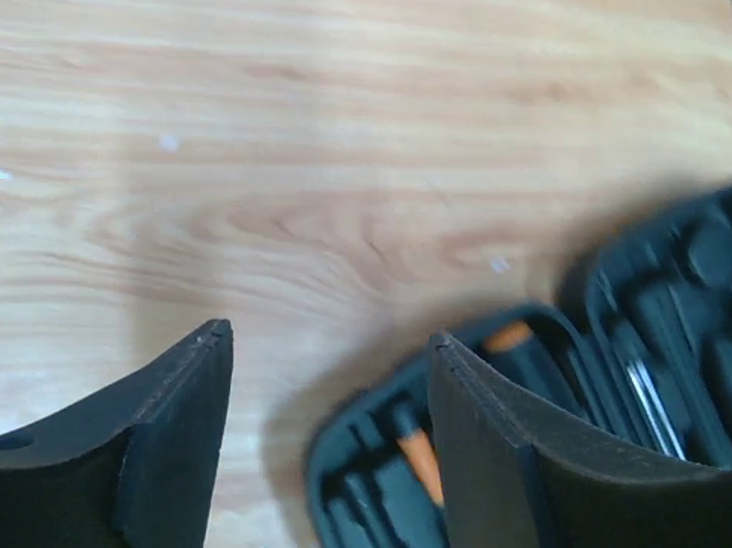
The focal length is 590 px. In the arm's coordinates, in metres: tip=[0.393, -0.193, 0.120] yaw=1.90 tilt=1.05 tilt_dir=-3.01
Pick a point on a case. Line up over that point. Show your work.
Case: pixel (682, 320)
Going straight down, the gripper lands at: (248, 346)
Offset right in the image ~ 0.219 m
Offset up in the image ~ 0.019 m
Image right, in the arm's axes = (cos(yaw), sin(yaw)) = (cos(1.90), sin(1.90)) = (-0.323, 0.946)
Image up, in the arm's axes = (-sin(yaw), cos(yaw)) = (-0.946, -0.323)
Move = offset right * image right + offset up * image up = 0.219 * (-0.323, 0.946) + 0.019 * (-0.946, -0.323) = (-0.089, 0.201) m
New position = tip + move = (0.393, -0.193) + (-0.089, 0.201) = (0.304, 0.008) m
Length of the move = sqrt((-0.089)**2 + 0.201**2) = 0.220 m
Lined up already (within 0.02 m)? 0.220 >= 0.02, so no
